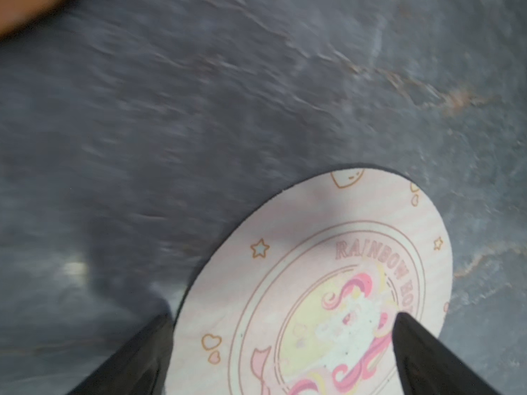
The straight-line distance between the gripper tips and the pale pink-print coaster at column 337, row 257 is 5 centimetres.
